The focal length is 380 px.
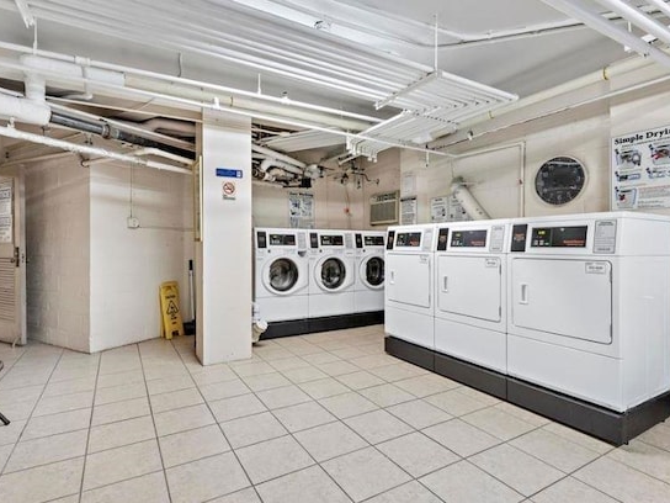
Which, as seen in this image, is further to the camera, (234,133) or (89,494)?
(234,133)

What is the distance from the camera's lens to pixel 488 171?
14.9 ft

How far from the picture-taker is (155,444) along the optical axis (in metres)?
2.38

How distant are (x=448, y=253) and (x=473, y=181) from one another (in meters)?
1.63

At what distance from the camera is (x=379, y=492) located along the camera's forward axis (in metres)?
1.90

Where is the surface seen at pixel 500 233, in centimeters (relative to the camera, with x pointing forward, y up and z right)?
(305, 14, 135)

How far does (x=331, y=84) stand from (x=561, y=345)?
2463mm

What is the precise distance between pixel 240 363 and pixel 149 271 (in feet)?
6.47

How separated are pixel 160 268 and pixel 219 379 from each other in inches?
88.3

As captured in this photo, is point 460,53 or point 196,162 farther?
point 196,162

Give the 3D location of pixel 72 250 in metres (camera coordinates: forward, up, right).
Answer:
(4.56, 0.01, -3.15)

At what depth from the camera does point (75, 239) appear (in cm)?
451

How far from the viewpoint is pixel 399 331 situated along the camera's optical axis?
4091 mm

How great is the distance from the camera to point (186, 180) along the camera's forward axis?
5432mm

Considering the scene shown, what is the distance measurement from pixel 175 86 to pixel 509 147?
350cm

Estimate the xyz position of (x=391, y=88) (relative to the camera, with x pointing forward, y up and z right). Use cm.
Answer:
(281, 122, 42)

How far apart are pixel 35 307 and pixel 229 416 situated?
383 centimetres

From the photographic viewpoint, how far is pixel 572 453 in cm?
225

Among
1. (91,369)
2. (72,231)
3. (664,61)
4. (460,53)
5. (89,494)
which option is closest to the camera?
(89,494)

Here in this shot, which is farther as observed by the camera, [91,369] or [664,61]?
[91,369]

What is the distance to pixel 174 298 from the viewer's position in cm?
513

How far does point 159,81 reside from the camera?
3040mm

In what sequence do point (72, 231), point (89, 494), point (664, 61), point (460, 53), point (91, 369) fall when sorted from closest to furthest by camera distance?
point (89, 494)
point (664, 61)
point (460, 53)
point (91, 369)
point (72, 231)
